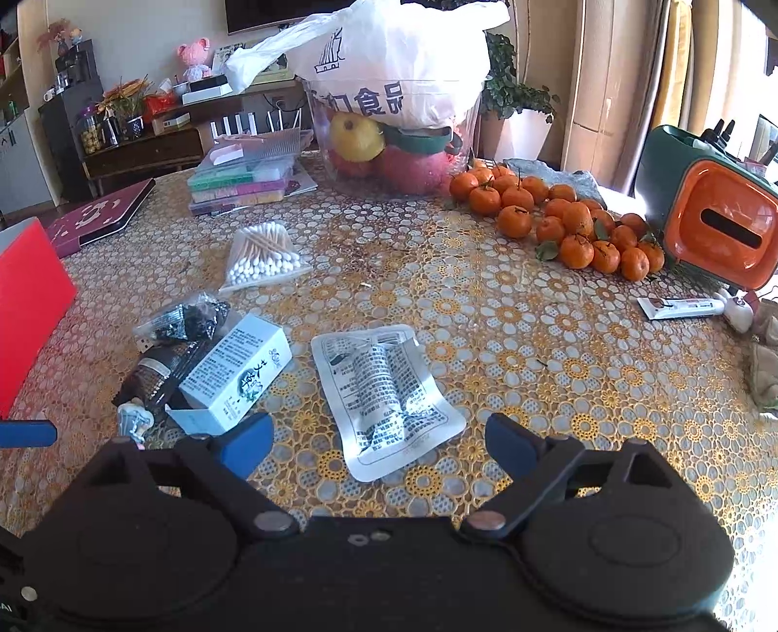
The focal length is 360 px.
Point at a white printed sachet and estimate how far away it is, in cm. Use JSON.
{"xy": [383, 394], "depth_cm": 20.0}
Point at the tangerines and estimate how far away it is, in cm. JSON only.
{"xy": [555, 222], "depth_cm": 31.4}
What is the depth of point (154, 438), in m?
0.198
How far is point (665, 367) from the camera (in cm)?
22.4
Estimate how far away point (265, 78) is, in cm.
148.3
